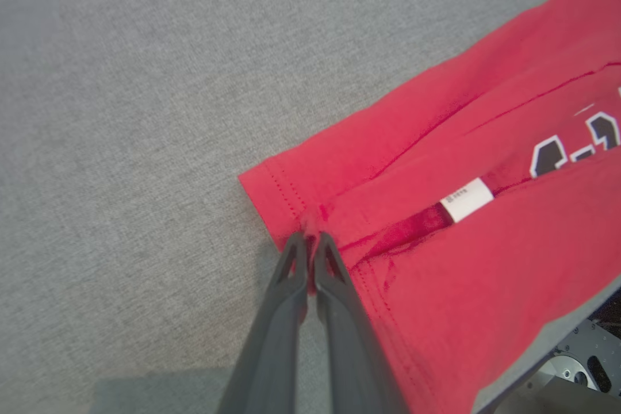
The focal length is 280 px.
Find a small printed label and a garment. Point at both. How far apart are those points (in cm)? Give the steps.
Small printed label: at (471, 197), depth ≈ 12.8 cm
Garment: at (537, 115), depth ≈ 13.6 cm
Difference across the image ≈ 5.7 cm
Depth difference = 13.6 - 12.8 = 0.8 cm
Total distance = √(difference across the image² + depth difference²) = √(5.7² + 0.8²) = 5.8 cm
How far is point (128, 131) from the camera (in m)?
0.127
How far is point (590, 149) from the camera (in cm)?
16.3
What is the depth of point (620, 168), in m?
0.152
